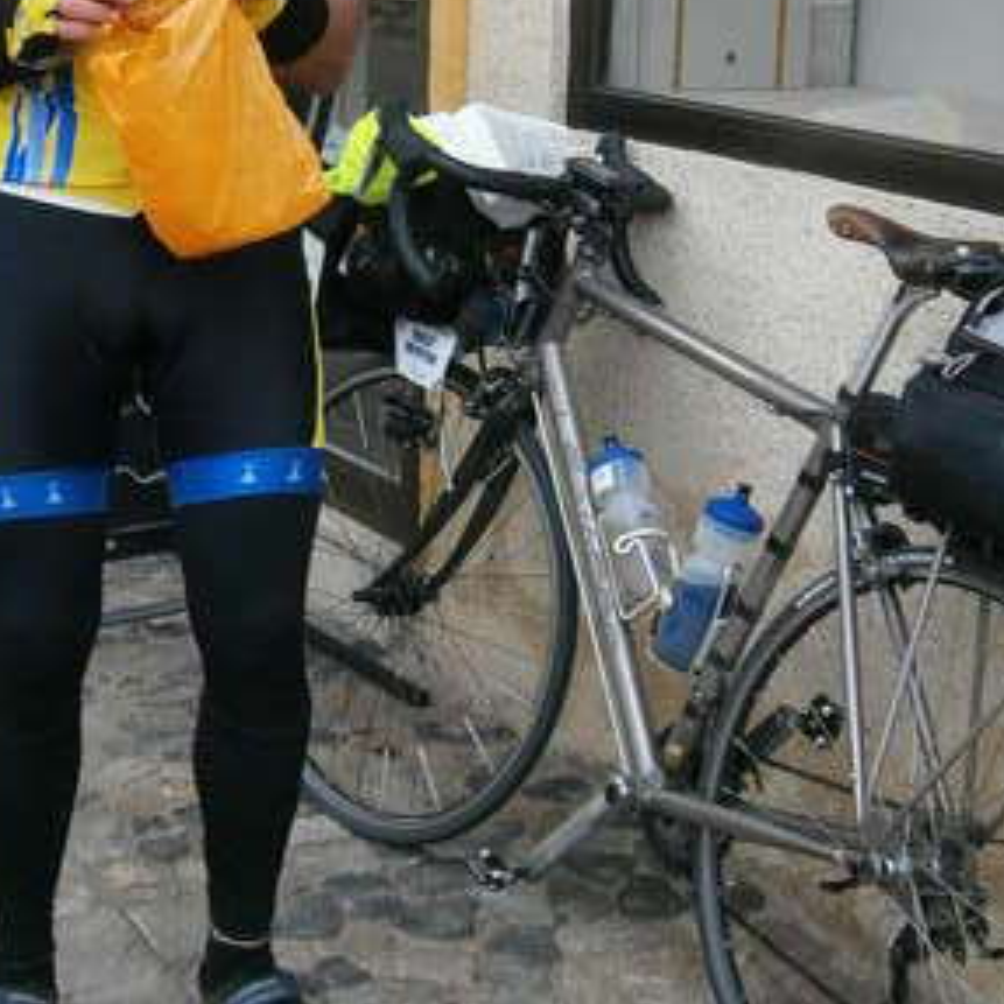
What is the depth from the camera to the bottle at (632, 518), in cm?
278.6
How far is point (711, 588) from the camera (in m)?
2.605
